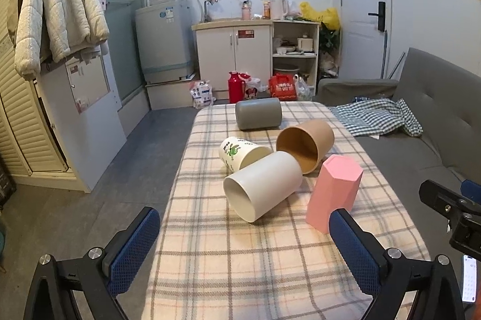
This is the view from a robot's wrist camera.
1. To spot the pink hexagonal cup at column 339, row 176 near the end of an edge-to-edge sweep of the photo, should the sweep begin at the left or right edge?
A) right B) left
B) left
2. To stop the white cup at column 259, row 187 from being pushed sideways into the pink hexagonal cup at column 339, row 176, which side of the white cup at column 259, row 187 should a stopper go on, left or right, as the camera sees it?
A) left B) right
B) right
